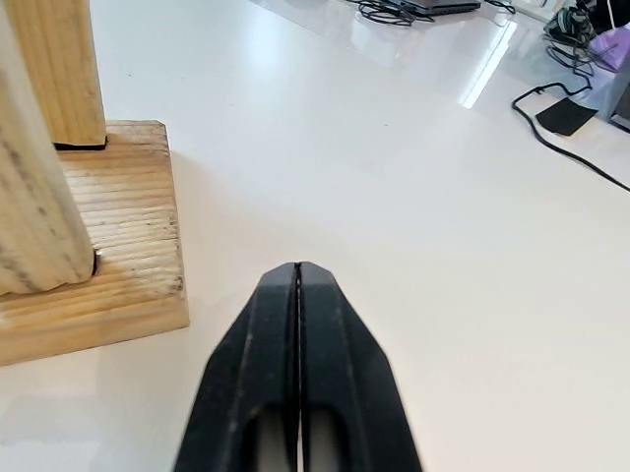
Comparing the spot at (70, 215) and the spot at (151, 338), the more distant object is the spot at (151, 338).
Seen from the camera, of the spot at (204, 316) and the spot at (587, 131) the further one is the spot at (587, 131).
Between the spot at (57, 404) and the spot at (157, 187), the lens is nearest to the spot at (57, 404).
